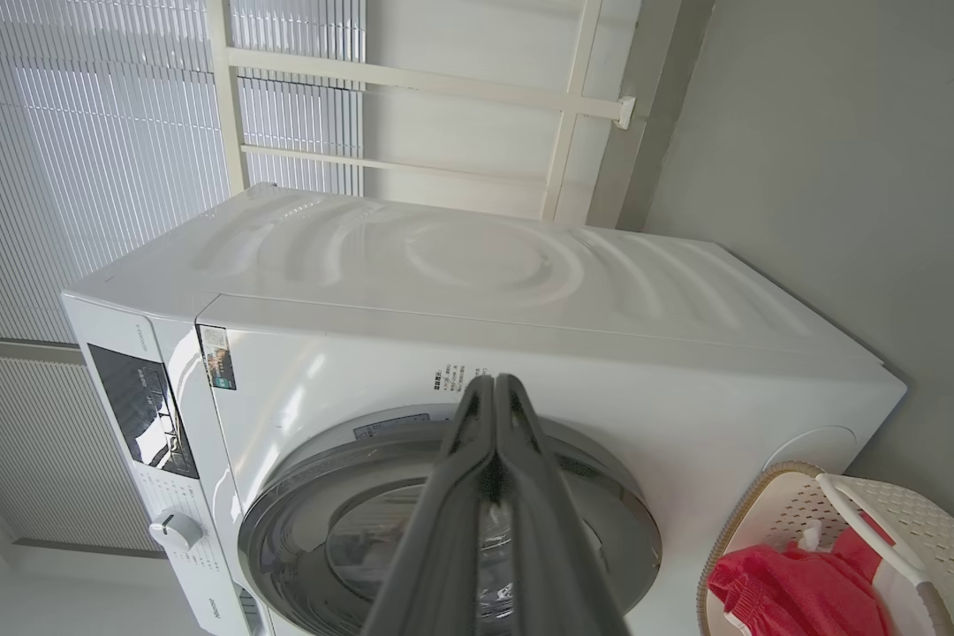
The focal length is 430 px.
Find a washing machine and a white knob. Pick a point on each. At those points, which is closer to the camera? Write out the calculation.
Washing machine: at (291, 332), depth ≈ 38.3 cm
White knob: at (174, 531), depth ≈ 50.1 cm
Comparison: 38.3 < 50.1
Closer: washing machine
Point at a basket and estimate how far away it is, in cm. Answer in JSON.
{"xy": [943, 555], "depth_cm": 28.5}
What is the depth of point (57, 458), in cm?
160.5
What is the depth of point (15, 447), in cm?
157.7
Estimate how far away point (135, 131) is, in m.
1.103
